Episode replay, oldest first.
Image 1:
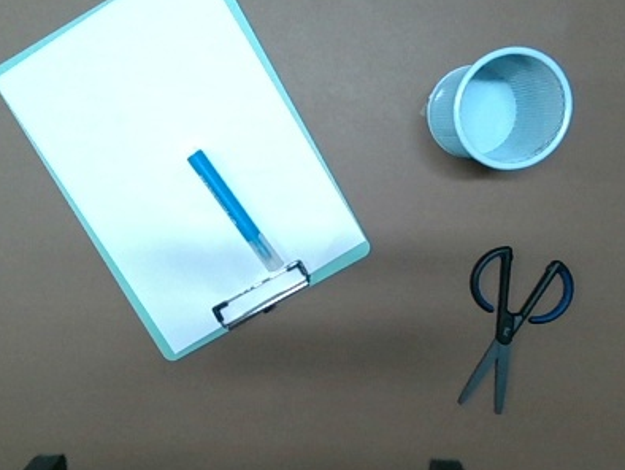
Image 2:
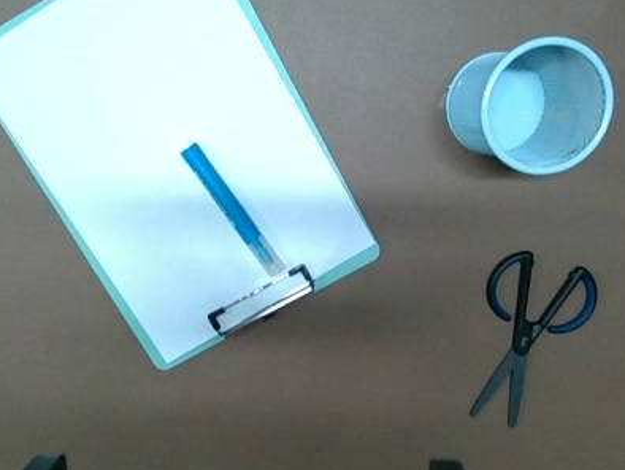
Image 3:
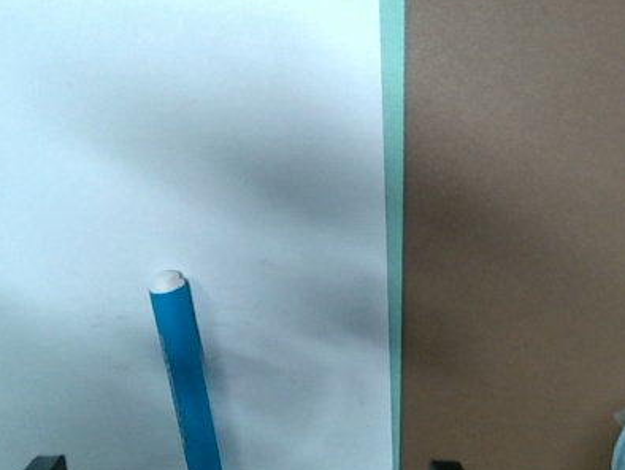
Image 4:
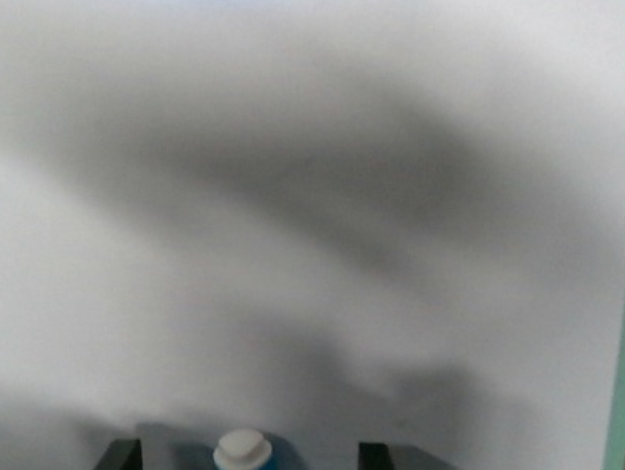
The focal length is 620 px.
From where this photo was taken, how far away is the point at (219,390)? 0.161 meters.
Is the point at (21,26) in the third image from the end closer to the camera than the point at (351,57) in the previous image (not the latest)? No.
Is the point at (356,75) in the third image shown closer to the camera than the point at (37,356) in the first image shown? Yes.
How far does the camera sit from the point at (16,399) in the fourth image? 0.165 meters.
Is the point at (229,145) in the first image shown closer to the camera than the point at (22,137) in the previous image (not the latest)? No.
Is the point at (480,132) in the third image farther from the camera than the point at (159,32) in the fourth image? Yes.
